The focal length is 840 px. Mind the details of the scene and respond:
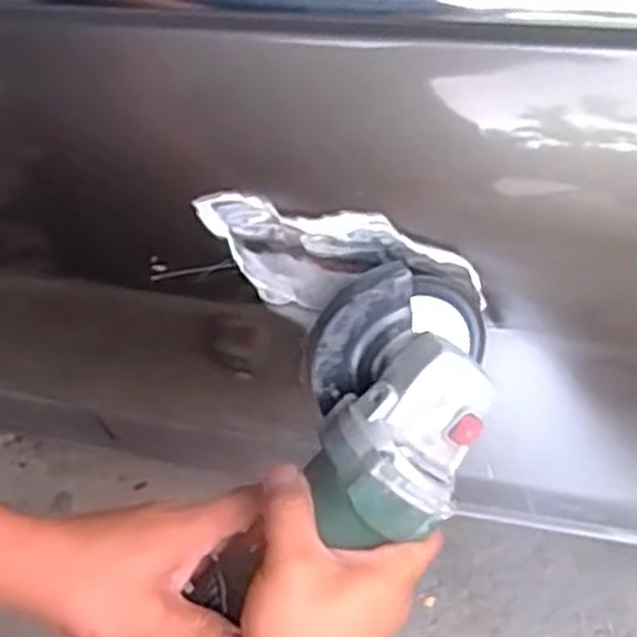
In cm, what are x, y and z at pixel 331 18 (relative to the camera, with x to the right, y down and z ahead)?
(0.6, -14.6, 42.0)

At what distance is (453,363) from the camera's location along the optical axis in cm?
41.5

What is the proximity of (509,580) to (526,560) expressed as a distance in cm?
4.0

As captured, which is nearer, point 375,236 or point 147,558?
point 147,558

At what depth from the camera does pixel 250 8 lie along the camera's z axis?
42.5 centimetres

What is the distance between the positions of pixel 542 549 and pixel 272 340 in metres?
0.691

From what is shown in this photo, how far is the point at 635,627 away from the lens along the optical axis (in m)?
1.198

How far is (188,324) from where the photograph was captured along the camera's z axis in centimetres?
80.5

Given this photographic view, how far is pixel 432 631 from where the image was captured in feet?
3.965

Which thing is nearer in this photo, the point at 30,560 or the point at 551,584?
the point at 30,560

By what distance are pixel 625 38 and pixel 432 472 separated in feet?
0.721

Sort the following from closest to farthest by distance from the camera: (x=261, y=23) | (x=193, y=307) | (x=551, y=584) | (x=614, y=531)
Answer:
1. (x=261, y=23)
2. (x=193, y=307)
3. (x=614, y=531)
4. (x=551, y=584)

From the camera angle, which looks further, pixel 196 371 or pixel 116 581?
pixel 196 371

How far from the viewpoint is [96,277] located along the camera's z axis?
542 mm

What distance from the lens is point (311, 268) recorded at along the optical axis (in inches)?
19.02

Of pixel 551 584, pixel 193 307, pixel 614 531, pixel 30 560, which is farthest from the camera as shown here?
pixel 551 584

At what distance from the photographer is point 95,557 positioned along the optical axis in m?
0.389

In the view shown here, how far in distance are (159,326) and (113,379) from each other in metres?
0.133

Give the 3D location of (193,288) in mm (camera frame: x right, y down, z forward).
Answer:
(-76, -17, 514)

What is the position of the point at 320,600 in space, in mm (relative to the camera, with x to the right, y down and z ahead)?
(1, 131, 383)

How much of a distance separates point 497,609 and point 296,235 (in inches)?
37.12

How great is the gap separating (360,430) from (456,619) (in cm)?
92.1

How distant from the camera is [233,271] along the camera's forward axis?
49.7 cm
